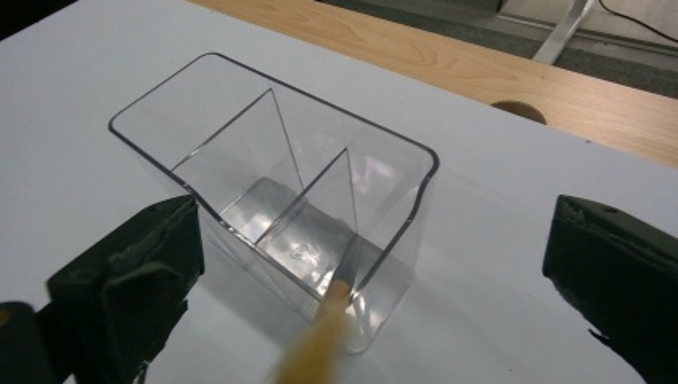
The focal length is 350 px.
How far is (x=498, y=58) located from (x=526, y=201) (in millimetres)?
179

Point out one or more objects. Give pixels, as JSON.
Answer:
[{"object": "clear plastic organizer", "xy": [240, 150]}, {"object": "thin tan stick", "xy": [315, 344]}]

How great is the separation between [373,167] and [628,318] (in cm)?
10.0

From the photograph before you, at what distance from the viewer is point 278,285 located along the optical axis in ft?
0.51

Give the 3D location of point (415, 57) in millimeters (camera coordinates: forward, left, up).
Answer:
(348, -76, 135)

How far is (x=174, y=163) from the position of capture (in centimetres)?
17.6

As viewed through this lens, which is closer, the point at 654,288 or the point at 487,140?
the point at 654,288

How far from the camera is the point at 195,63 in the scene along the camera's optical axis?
167 mm

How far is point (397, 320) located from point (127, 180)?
222mm

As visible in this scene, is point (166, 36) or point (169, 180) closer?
point (169, 180)

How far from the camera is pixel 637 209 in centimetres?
20.8

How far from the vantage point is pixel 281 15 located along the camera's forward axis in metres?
0.42

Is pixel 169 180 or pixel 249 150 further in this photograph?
pixel 249 150

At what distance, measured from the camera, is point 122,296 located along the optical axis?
0.06m

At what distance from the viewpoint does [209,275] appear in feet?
0.70

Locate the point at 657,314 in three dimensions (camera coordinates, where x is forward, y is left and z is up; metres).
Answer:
(0.062, -0.057, -0.022)

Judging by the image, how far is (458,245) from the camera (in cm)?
20.7
